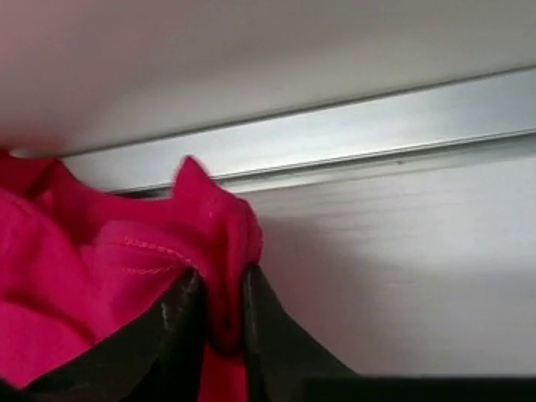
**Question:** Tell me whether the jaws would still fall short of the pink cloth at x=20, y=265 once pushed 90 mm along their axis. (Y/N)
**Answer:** N

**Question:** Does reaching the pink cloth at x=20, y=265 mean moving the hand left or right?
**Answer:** Confirmed: left.

